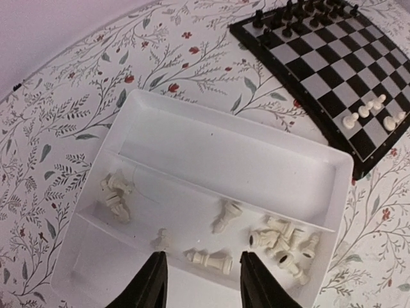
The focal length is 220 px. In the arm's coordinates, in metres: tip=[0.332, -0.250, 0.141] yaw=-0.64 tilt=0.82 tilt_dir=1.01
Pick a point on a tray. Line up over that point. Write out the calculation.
Tray: at (212, 147)
Where the gripper would land: (214, 245)
Offset right in the picture ≈ -0.002 m
Offset up in the picture ≈ 0.110 m
Picture right, in the arm's axes = (cos(yaw), sin(yaw)) = (cos(-0.64), sin(-0.64)) = (0.802, -0.597)
Picture up, in the arm's axes = (-sin(yaw), cos(yaw)) = (0.597, 0.802)
Move = offset right * picture right + offset up * picture up = -0.002 * (0.802, -0.597) + 0.110 * (0.597, 0.802) = (0.064, 0.089) m
Goal = tip + move = (0.332, -0.250) + (0.064, 0.089) = (0.396, -0.161) m
Length of the move = sqrt(0.064^2 + 0.089^2) = 0.110 m
Lined up to begin with (within 0.02 m)? 0.110 >= 0.02, so no
